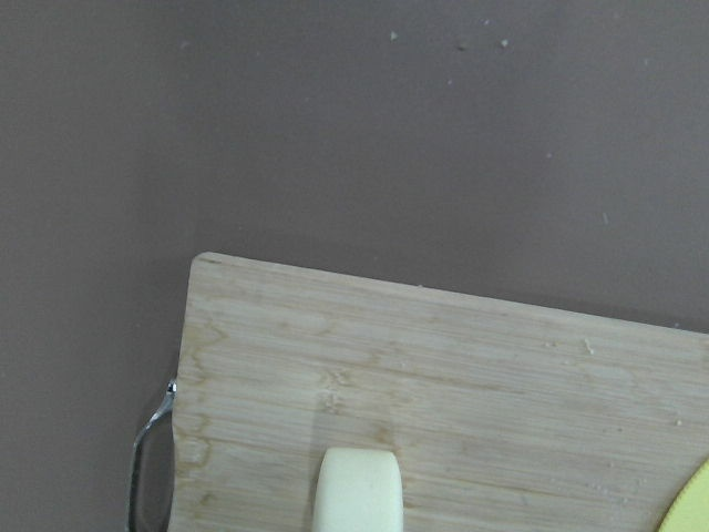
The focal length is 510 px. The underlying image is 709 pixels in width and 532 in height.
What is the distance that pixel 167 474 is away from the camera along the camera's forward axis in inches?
10.44

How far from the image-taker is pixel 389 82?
237 millimetres

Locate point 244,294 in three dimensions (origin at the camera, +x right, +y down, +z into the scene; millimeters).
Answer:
(-52, 14, 238)

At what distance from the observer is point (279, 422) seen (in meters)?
0.245

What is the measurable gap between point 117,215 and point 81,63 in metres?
0.071

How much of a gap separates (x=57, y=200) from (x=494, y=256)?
21.2 cm

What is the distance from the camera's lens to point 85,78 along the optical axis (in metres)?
0.237

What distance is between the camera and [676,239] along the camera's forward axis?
247 millimetres

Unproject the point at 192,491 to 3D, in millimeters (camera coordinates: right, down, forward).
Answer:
(-80, 111, 250)

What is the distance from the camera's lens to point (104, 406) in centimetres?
25.9

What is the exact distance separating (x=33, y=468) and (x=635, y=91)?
35.1cm

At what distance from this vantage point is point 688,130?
0.787 ft

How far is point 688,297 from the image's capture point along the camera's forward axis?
25.0 cm

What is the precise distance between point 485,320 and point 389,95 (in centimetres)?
11.4

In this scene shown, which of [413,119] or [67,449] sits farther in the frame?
[67,449]

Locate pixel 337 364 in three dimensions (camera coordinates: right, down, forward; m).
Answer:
(-0.009, 0.047, 0.242)

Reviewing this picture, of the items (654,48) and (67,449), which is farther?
(67,449)

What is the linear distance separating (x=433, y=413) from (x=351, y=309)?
2.53 inches

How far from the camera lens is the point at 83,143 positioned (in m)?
0.241

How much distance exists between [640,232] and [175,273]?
22.6cm
